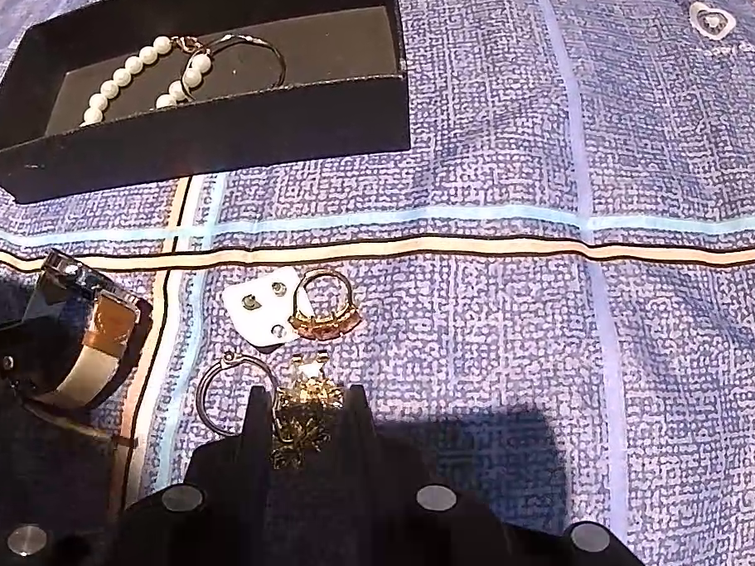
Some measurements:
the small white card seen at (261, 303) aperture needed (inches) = 1
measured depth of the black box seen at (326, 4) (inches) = 9
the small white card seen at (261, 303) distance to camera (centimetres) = 18
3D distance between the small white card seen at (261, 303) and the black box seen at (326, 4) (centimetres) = 16
